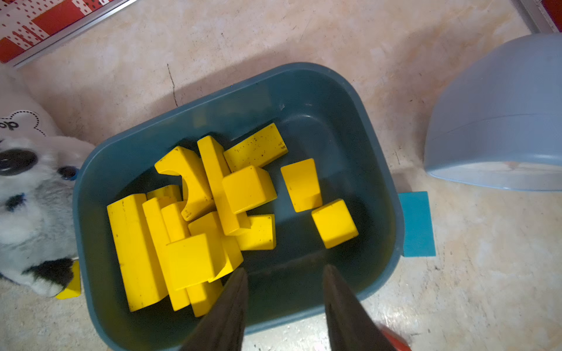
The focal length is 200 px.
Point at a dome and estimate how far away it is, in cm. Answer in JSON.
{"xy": [498, 122], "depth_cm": 11.1}
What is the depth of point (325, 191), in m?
0.198
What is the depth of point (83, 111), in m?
0.253
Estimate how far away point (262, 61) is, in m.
0.226
